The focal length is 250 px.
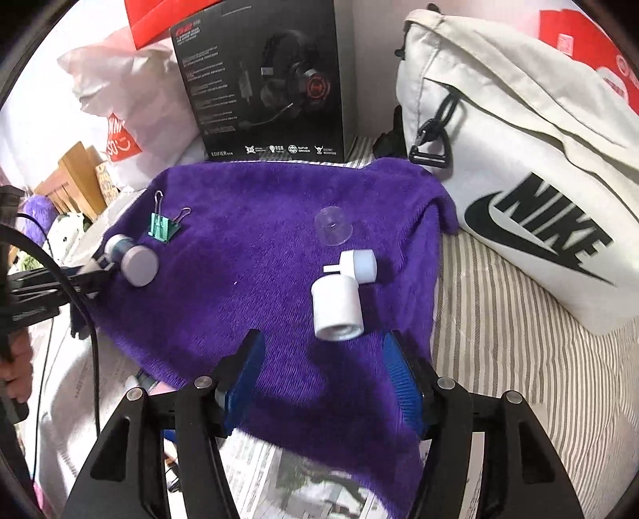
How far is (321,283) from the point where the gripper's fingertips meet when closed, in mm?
35

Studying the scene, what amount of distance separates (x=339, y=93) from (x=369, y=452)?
0.302 meters

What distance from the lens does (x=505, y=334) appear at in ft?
0.466

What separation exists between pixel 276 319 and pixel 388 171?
0.154 m

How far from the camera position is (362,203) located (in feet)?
0.675

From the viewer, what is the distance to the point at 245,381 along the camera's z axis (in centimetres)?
8.2

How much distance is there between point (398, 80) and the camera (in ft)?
0.674

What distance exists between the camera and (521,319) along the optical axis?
0.146 metres

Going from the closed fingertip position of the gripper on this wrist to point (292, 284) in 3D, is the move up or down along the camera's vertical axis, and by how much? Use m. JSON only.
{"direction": "up", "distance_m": 0.027}

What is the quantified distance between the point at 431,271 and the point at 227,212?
0.202 meters

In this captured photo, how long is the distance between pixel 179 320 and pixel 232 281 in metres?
0.055

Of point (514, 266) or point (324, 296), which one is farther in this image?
point (514, 266)

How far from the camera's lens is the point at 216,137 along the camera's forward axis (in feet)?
0.935

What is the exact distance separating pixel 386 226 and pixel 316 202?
0.229ft

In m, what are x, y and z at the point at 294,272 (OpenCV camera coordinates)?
(-0.022, 0.001, 0.184)

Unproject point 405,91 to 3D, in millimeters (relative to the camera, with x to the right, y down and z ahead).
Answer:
(68, -152, 158)

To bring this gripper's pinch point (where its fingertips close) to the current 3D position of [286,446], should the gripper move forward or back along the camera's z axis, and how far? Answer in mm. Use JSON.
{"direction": "back", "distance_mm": 20}

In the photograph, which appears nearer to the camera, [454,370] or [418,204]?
[454,370]

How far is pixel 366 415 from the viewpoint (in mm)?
121

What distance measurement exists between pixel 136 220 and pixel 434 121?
0.328 metres

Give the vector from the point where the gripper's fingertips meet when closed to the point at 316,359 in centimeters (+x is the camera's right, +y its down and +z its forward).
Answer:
(-0.6, 1.7, 1.5)

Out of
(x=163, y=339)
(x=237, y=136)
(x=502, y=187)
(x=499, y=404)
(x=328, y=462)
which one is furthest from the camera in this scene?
(x=237, y=136)

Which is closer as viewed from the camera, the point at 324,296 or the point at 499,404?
the point at 499,404

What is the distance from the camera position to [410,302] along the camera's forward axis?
141mm

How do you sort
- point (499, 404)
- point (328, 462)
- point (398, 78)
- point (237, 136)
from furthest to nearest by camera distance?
point (237, 136)
point (398, 78)
point (328, 462)
point (499, 404)

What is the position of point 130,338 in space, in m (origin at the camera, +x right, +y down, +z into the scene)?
(-0.136, 0.047, 0.128)

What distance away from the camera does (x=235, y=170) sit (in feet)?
0.773
